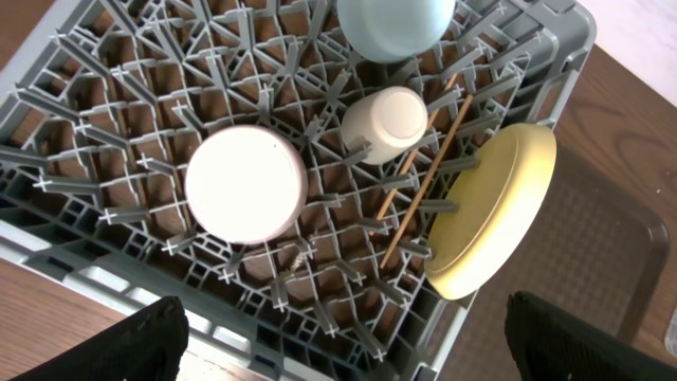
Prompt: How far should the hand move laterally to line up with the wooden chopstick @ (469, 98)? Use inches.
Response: Approximately 6.4 in right.

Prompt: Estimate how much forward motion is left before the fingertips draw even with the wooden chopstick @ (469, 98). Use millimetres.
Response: That'd be 367 mm.

